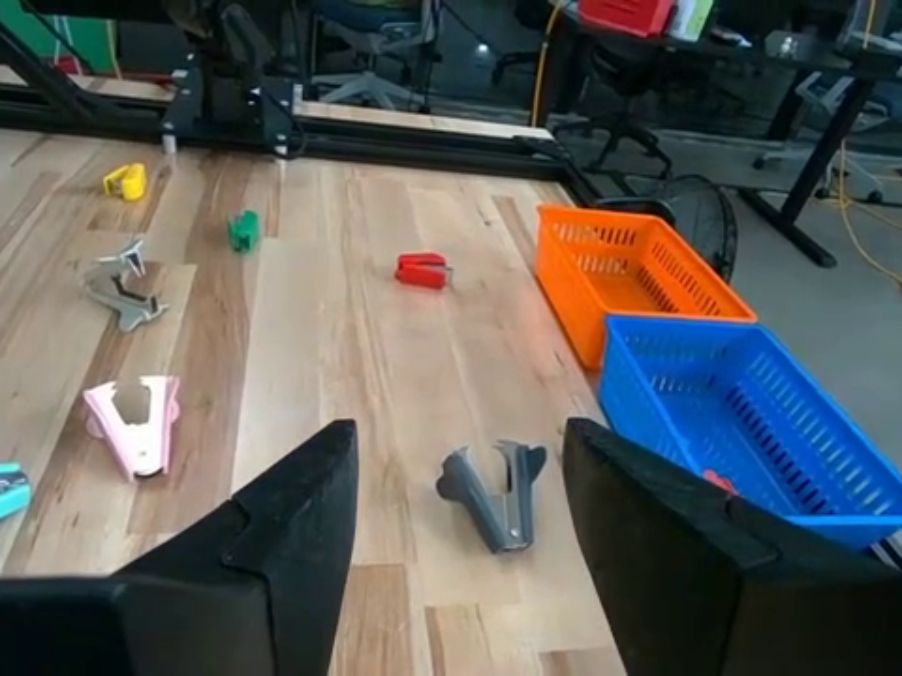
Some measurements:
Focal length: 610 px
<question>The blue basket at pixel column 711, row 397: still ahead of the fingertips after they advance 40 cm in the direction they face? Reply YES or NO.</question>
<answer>NO</answer>
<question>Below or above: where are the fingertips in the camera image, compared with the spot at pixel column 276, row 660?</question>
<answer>Above</answer>
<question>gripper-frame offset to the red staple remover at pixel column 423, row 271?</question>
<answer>Left 0.3 cm / down 6.0 cm / forward 36.1 cm</answer>
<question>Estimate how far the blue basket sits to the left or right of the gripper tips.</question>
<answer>Right 19.0 cm</answer>
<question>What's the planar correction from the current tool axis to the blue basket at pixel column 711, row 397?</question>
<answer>Right 19.0 cm / down 12.5 cm</answer>
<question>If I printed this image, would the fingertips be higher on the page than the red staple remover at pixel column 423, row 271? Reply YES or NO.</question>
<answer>NO</answer>
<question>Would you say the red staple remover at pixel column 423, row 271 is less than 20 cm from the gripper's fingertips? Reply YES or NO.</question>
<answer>NO</answer>
